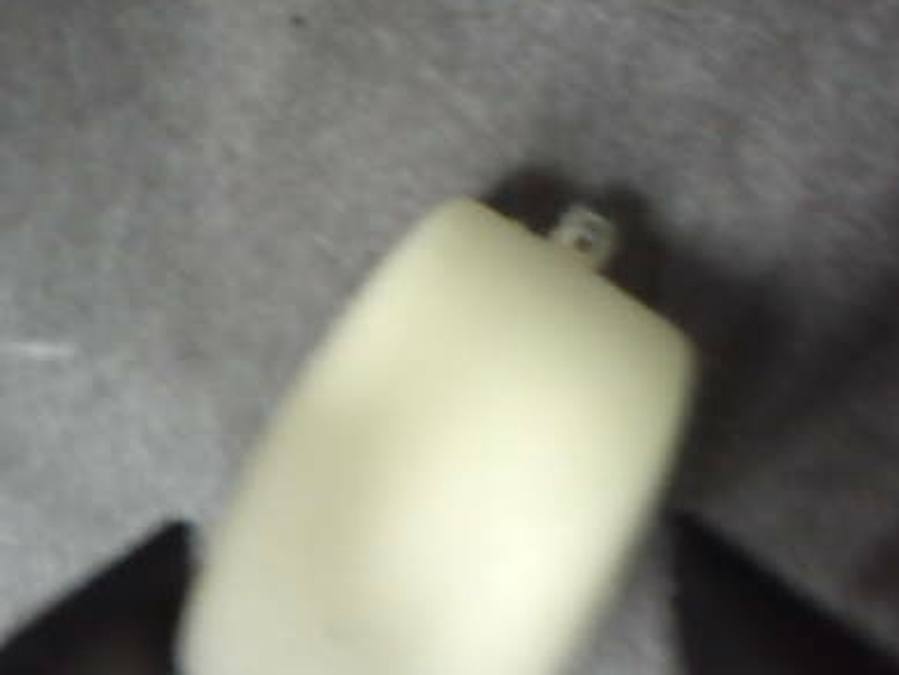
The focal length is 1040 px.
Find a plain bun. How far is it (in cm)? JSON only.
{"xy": [444, 505], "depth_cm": 9.2}
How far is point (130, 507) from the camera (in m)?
0.14
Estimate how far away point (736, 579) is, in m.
0.10
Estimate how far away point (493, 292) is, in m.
0.10
